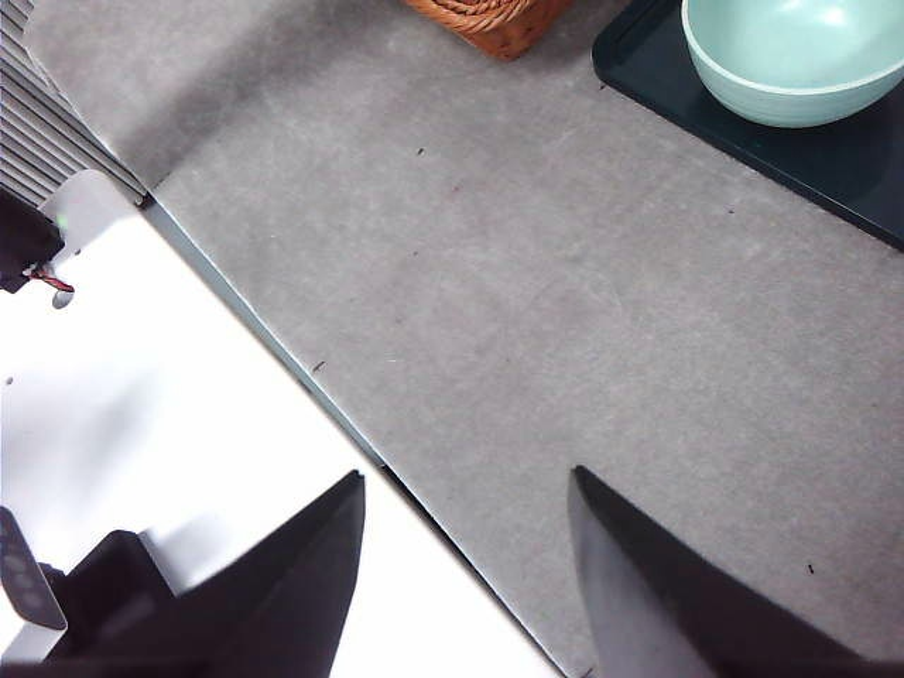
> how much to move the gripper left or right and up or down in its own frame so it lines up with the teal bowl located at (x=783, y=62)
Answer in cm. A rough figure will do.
18cm right / 9cm up
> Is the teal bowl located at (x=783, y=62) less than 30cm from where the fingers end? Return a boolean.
false
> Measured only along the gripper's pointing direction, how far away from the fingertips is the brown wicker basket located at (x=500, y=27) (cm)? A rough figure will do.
32cm
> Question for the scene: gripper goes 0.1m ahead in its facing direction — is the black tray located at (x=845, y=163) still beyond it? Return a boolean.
true
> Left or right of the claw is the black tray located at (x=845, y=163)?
right
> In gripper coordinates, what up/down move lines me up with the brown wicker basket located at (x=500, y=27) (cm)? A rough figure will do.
11cm up
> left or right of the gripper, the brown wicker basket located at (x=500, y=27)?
right
